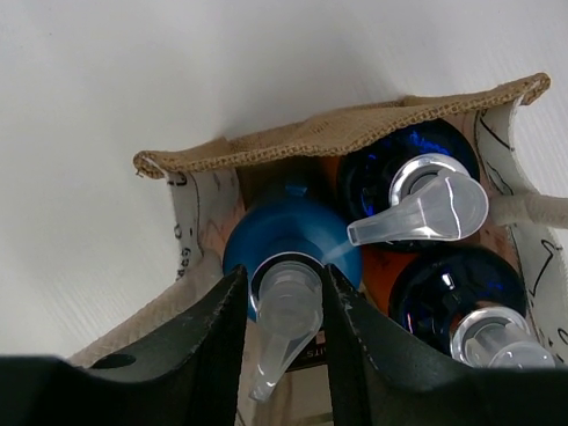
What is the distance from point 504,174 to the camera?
0.535 feet

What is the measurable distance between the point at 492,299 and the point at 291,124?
176 mm

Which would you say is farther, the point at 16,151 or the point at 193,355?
the point at 16,151

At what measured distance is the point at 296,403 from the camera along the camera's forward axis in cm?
18.5

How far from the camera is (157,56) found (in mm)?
295

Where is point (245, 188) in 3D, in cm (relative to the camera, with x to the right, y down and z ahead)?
(-2.5, -1.6, 29.8)

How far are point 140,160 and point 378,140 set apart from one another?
82 mm

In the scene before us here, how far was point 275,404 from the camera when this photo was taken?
0.187 metres

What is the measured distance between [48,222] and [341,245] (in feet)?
0.760

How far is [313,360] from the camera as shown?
212mm

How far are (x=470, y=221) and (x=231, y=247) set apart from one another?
9.2 centimetres

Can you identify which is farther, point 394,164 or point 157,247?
point 157,247

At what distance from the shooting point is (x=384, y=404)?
0.172ft

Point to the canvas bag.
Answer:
[328,134]

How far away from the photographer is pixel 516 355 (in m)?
0.140

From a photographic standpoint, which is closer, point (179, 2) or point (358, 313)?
point (358, 313)

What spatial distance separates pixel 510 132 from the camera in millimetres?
150

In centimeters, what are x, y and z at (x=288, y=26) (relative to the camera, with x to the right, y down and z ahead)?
(0.3, -12.0, 29.0)

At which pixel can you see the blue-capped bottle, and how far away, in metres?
[295,235], 0.174 metres
